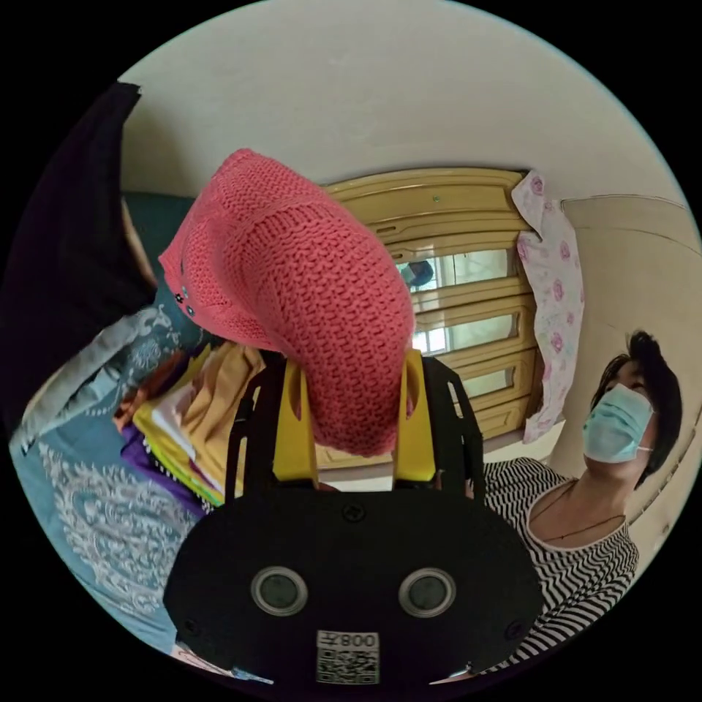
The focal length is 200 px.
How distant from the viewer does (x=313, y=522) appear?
4.4 cm

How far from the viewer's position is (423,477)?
0.061m

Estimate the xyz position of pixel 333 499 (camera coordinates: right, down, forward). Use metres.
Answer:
(-0.006, 0.040, 0.049)

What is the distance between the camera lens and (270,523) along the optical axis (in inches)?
1.66

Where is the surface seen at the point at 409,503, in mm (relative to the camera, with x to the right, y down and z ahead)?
(16, 41, 48)

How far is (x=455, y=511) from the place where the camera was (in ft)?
0.146

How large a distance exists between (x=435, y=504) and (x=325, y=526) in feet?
0.102

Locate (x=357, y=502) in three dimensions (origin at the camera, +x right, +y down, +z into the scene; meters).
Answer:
(0.001, 0.040, 0.049)

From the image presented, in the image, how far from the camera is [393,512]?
46mm

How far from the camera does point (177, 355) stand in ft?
1.408

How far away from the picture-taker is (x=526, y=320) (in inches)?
33.67

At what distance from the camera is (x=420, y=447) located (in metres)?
0.069

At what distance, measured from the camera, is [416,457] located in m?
0.066
